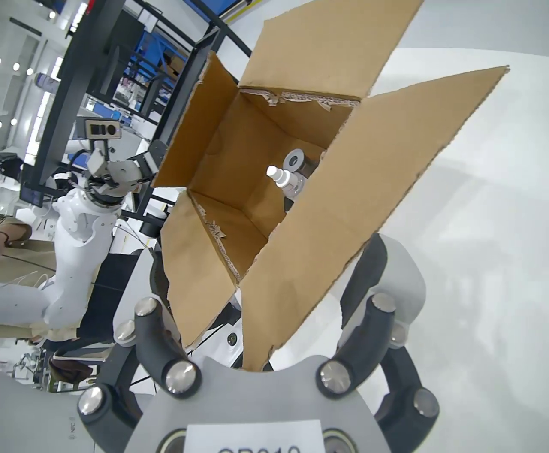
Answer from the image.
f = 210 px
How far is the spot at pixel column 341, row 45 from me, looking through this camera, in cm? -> 21.5 cm.
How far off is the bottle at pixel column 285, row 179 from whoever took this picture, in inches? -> 11.9 in.
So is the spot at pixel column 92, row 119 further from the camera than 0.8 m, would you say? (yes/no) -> No.
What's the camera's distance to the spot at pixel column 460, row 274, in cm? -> 22.8 cm.
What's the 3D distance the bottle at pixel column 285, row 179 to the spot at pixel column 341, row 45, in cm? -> 17.0 cm.
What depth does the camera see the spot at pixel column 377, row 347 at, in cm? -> 6.4 cm.
